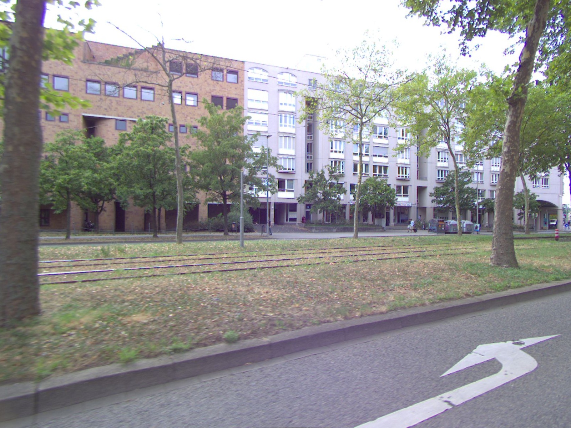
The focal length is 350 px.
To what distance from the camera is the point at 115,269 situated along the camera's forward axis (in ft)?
29.1

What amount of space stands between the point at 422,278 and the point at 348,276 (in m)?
1.45

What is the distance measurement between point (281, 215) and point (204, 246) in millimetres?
34256

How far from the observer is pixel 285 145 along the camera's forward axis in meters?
45.5

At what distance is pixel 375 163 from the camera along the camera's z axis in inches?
1983

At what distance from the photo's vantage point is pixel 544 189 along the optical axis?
62062mm

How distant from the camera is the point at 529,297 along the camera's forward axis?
626 centimetres

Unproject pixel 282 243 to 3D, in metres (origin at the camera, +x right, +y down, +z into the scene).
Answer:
(-0.12, 1.31, 16.54)

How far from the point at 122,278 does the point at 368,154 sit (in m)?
45.8

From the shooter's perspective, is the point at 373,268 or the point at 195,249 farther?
the point at 195,249

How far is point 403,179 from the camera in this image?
2036 inches

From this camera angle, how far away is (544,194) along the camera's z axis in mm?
62040

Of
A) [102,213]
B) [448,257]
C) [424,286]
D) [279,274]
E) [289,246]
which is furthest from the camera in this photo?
[102,213]

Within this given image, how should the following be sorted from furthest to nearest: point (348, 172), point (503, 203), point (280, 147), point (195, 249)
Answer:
point (348, 172)
point (280, 147)
point (195, 249)
point (503, 203)

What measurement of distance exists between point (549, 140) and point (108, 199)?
47.7 meters

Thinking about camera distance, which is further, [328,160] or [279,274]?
[328,160]

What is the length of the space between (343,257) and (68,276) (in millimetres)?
7621

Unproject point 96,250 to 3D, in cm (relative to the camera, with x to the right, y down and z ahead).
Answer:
(-675, 127, 1284)

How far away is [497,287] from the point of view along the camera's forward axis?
6503 mm

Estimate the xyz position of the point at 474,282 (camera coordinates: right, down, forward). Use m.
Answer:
(3.64, 1.26, 6.63)

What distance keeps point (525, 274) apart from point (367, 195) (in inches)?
1356

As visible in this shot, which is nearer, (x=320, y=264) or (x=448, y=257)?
(x=320, y=264)

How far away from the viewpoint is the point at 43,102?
4.75m
